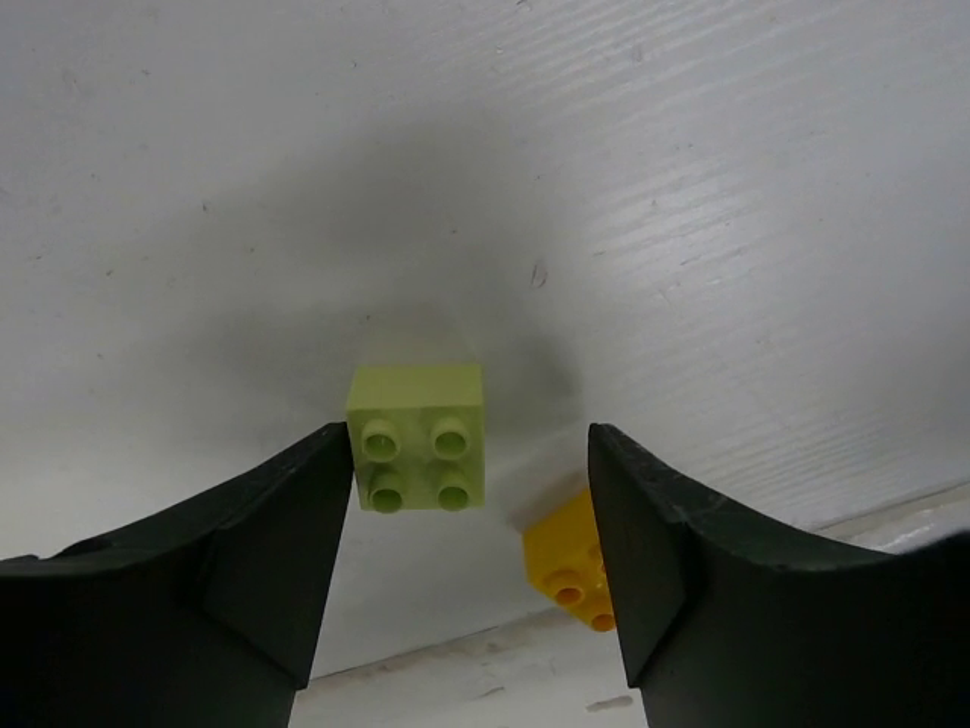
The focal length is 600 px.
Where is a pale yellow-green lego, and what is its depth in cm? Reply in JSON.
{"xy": [416, 417], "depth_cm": 13.4}
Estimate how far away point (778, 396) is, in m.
0.16
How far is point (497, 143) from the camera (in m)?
0.12
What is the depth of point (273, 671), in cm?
9.8
